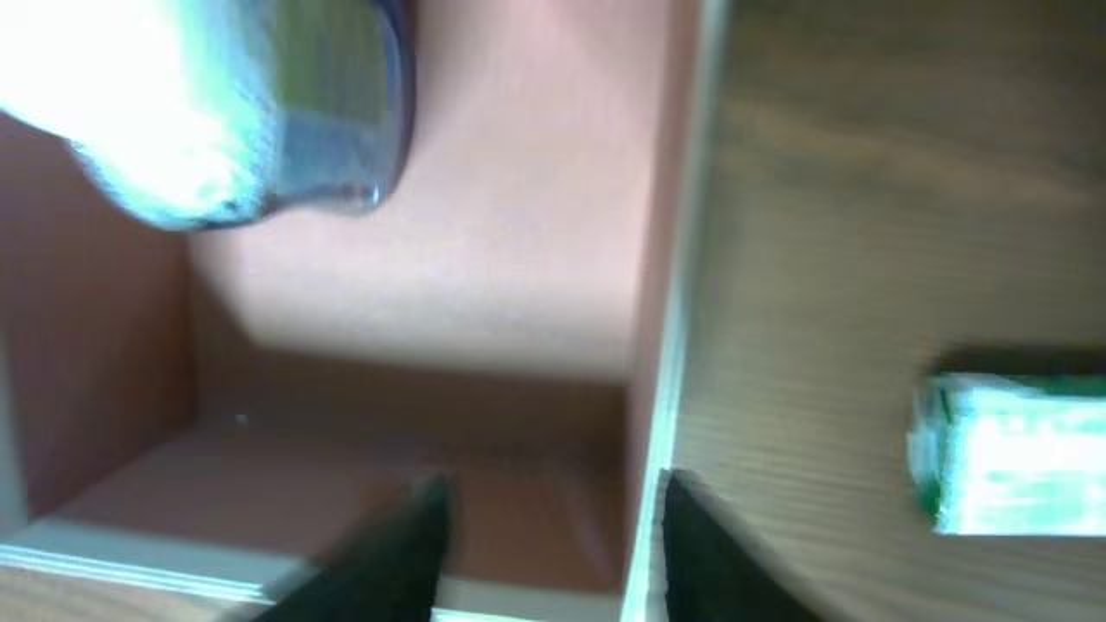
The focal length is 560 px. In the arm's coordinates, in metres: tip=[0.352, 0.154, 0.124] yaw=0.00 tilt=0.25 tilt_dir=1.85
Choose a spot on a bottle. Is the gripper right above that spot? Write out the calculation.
Bottle: pixel (260, 104)
Going straight down, the gripper lands at: (573, 332)
Offset right in the picture ≈ -0.063 m
Offset up in the picture ≈ 0.072 m
Picture right, in the arm's axes = (cos(yaw), sin(yaw)) = (cos(0.00), sin(0.00)) = (1.000, 0.000)
Picture up, in the arm's axes = (-sin(yaw), cos(yaw)) = (0.000, 1.000)
Move = offset right × picture right + offset up × picture up = -0.063 × (1.000, 0.000) + 0.072 × (0.000, 1.000) = (-0.063, 0.072) m
Goal = tip + move = (0.352, 0.154) + (-0.063, 0.072) = (0.289, 0.226) m
Length of the move = √((-0.063)² + 0.072²) = 0.096 m
Lined up (within 0.02 m)? 0.096 ≥ 0.02, so no
